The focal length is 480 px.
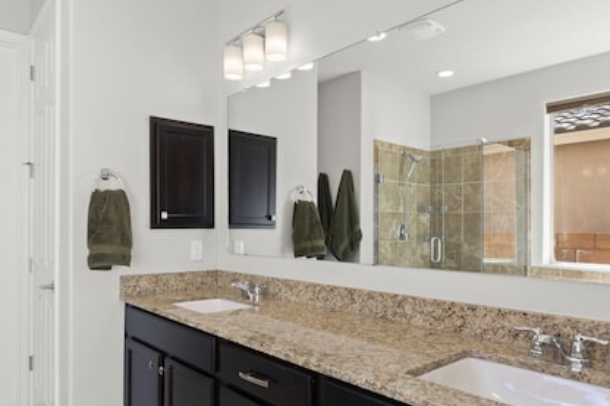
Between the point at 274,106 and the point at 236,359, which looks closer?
the point at 236,359

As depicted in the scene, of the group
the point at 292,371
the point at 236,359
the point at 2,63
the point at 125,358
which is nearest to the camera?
the point at 292,371

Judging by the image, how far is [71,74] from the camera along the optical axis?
2306 mm

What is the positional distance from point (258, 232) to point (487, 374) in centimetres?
148

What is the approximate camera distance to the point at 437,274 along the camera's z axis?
1.69 metres

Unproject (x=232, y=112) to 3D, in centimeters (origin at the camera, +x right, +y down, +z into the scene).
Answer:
(-41, -51, 274)

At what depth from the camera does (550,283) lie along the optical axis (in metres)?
1.38

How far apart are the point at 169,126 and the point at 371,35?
1217 mm

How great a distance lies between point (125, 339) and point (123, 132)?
1.04 meters

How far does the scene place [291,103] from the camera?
7.76ft

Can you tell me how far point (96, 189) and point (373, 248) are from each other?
53.8 inches

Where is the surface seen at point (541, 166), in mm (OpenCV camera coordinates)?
(716, -109, 1435)

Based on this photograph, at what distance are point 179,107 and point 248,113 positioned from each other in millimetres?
383

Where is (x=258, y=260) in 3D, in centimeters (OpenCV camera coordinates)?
(-24, 31, 254)

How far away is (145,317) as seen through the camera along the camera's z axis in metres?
2.20

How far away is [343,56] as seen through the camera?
2060 millimetres

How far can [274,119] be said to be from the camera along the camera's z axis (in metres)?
2.48

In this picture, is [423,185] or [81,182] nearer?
[423,185]

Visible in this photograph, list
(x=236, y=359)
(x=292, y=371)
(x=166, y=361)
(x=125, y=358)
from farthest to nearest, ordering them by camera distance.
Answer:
(x=125, y=358)
(x=166, y=361)
(x=236, y=359)
(x=292, y=371)

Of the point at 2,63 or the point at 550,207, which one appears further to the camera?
the point at 2,63

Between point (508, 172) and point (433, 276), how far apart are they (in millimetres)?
447

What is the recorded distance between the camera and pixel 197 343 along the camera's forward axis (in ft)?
5.99

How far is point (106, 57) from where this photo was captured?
2410 millimetres
